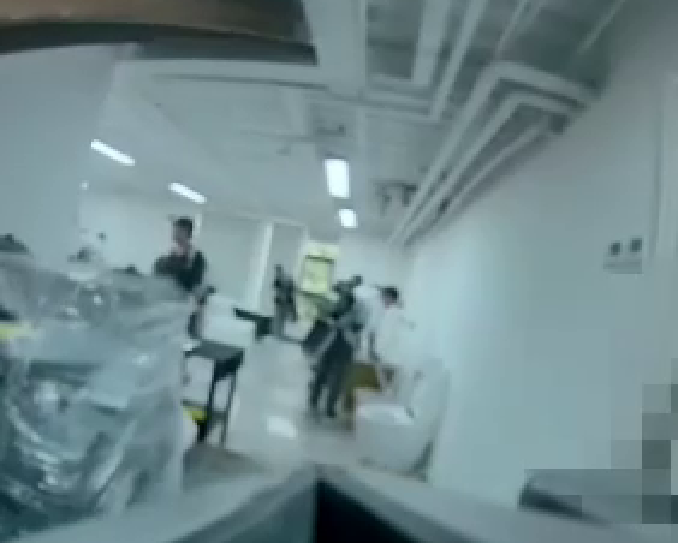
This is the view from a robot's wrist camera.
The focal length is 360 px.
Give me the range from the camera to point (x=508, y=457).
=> 155.0 cm
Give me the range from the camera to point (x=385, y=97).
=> 222.8 cm
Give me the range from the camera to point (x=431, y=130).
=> 284.9 cm
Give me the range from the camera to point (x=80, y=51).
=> 161.2 cm
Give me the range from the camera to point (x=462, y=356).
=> 268.3 cm
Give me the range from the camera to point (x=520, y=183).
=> 225.3 cm
